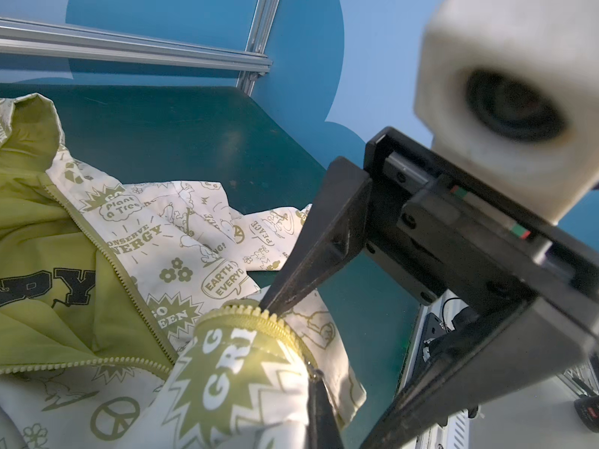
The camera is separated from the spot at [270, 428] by 68 mm.
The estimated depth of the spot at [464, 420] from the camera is 366 mm.
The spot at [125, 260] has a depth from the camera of 278 mm.
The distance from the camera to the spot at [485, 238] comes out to 92 mm.
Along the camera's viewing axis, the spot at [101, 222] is 289 mm out.
